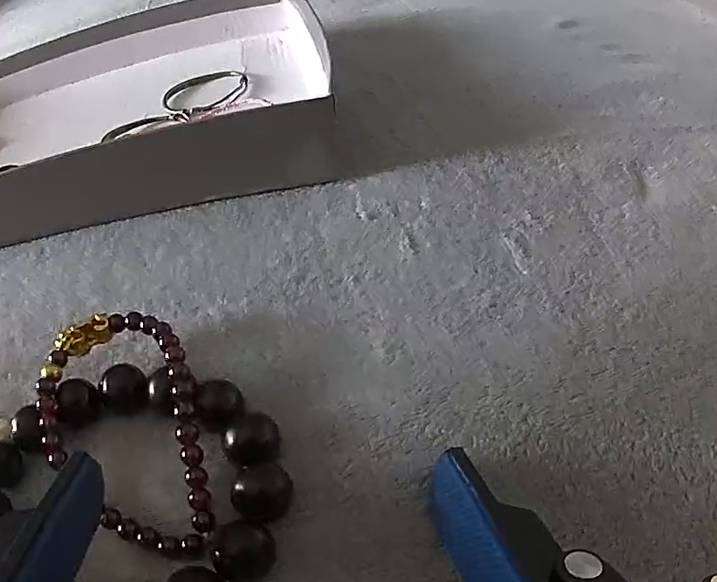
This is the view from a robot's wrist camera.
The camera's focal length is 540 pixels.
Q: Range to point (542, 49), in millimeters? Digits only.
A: 300
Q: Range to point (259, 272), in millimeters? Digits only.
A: 172
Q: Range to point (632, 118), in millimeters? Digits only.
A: 238
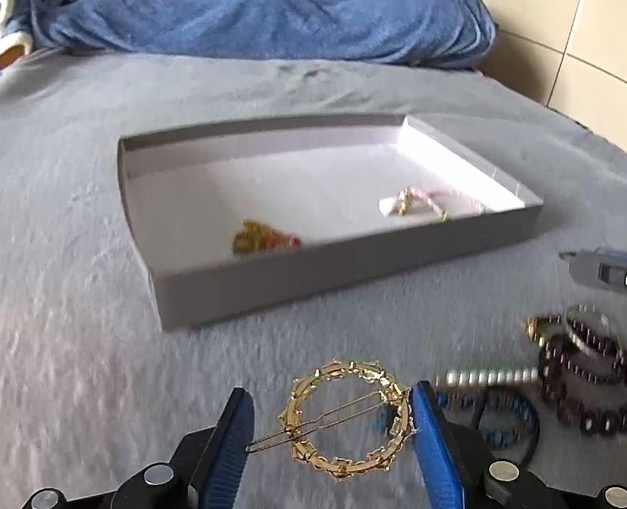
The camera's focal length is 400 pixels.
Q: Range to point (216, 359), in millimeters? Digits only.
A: 176
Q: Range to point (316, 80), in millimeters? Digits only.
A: 648
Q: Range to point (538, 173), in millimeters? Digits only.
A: 451
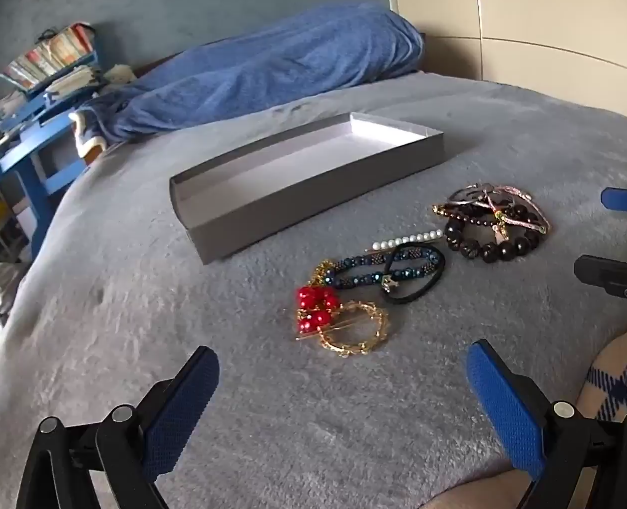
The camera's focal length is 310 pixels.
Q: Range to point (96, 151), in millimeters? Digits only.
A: 845
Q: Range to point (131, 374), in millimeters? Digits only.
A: 169
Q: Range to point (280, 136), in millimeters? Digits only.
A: 414
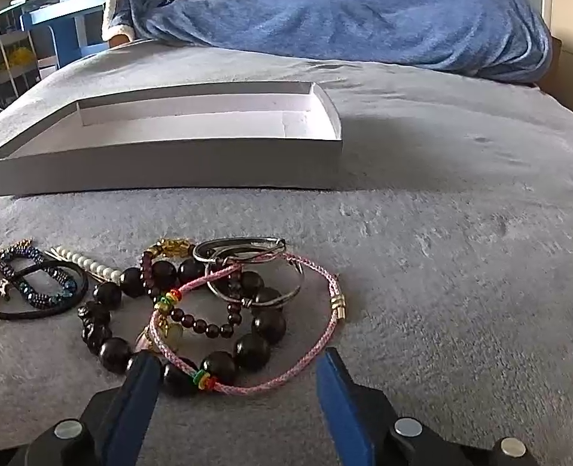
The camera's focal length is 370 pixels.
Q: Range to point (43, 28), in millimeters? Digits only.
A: 1587
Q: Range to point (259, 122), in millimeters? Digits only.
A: 371
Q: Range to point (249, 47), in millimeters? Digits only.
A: 973
